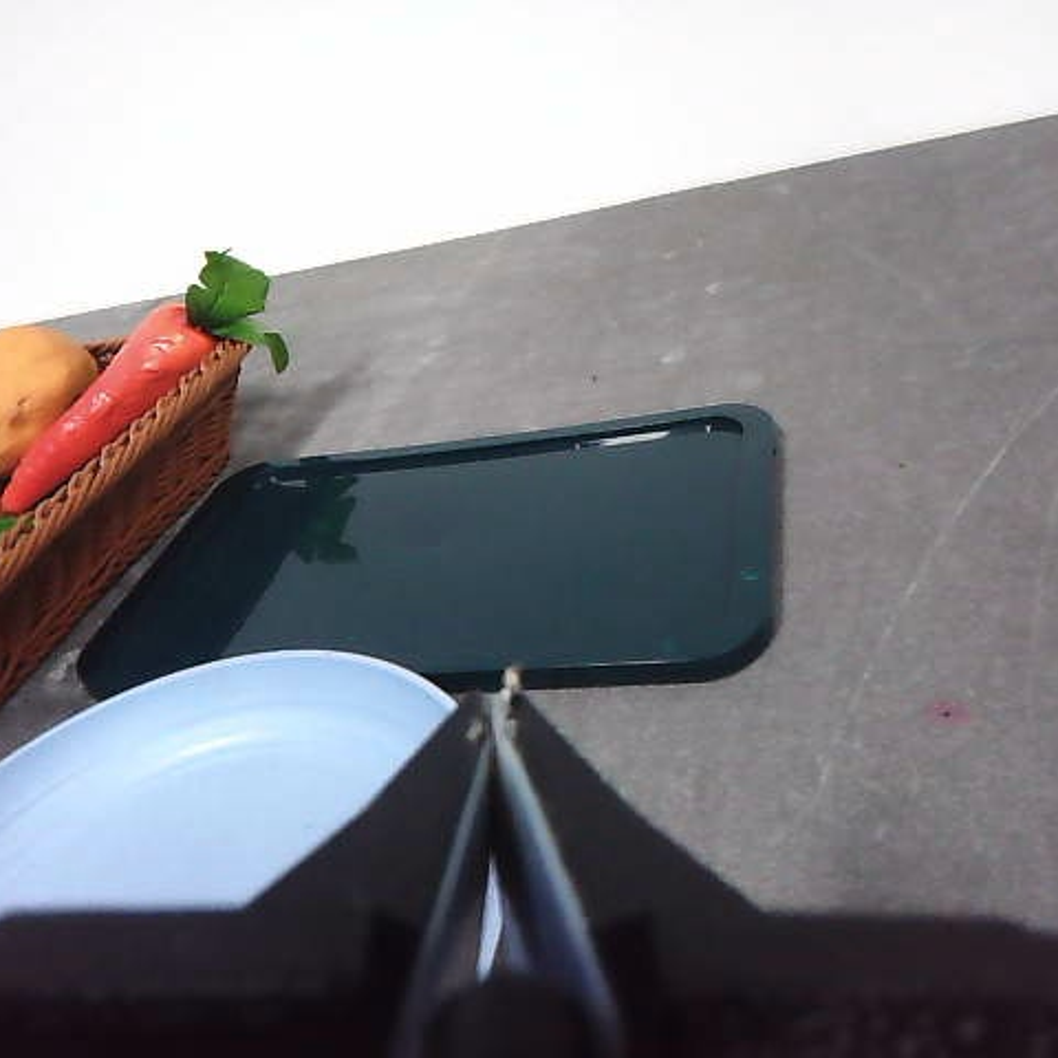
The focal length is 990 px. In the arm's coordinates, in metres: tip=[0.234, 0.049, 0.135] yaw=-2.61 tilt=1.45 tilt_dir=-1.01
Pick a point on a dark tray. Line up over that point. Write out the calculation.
Dark tray: pixel (499, 554)
Where the gripper would land: below the image
Offset right in the image ≈ -0.022 m
Offset up in the image ≈ 0.235 m
Image right, in the arm's axes = (cos(yaw), sin(yaw)) = (cos(-2.61), sin(-2.61)) = (-0.862, -0.507)
Image up, in the arm's axes = (-sin(yaw), cos(yaw)) = (0.507, -0.862)
Move = offset right × image right + offset up × image up = -0.022 × (-0.862, -0.507) + 0.235 × (0.507, -0.862) = (0.138, -0.191) m
Goal = tip + move = (0.234, 0.049) + (0.138, -0.191) = (0.372, -0.142) m
Length of the move = √(0.138² + (-0.191)²) = 0.236 m
Lined up before moving (within 0.02 m)? 0.236 ≥ 0.02, so no
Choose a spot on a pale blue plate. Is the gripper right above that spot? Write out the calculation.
Pale blue plate: pixel (148, 818)
Where the gripper would land: below the image
Offset right in the image ≈ -0.134 m
Offset up in the image ≈ 0.132 m
Image right, in the arm's axes = (cos(yaw), sin(yaw)) = (cos(-2.61), sin(-2.61)) = (-0.862, -0.507)
Image up, in the arm's axes = (-sin(yaw), cos(yaw)) = (0.507, -0.862)
Move = offset right × image right + offset up × image up = -0.134 × (-0.862, -0.507) + 0.132 × (0.507, -0.862) = (0.182, -0.046) m
Goal = tip + move = (0.234, 0.049) + (0.182, -0.046) = (0.416, 0.003) m
Length of the move = √(0.182² + (-0.046)²) = 0.188 m
Lined up (within 0.02 m)? 0.188 ≥ 0.02, so no
